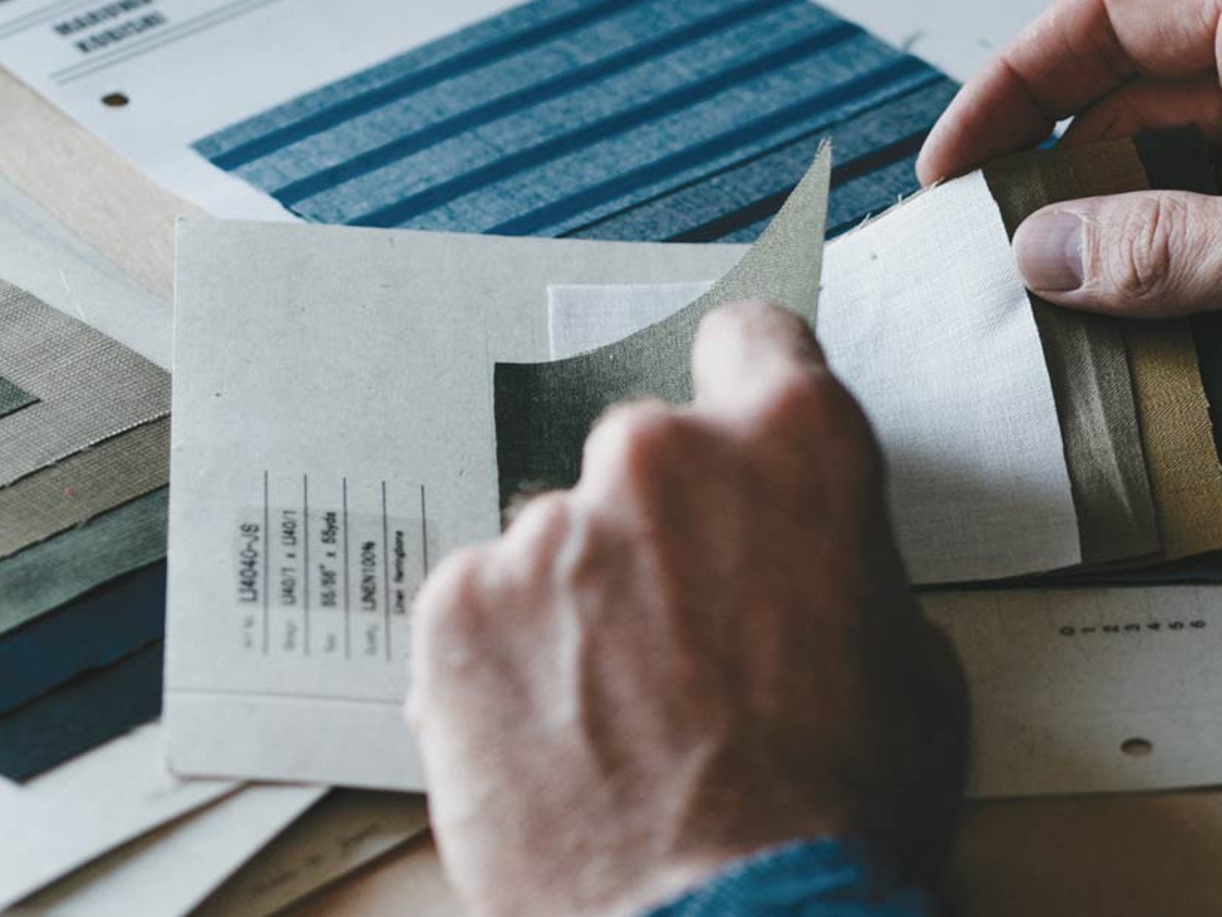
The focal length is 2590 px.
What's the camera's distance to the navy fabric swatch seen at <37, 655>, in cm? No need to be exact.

53 centimetres

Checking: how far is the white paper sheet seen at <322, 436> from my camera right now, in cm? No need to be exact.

56 centimetres

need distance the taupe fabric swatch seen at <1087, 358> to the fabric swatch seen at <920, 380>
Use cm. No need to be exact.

4 centimetres

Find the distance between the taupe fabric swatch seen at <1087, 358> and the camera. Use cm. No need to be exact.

57 centimetres

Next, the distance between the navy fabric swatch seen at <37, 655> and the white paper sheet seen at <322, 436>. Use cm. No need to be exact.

8 centimetres

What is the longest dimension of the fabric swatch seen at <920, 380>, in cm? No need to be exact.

13 centimetres

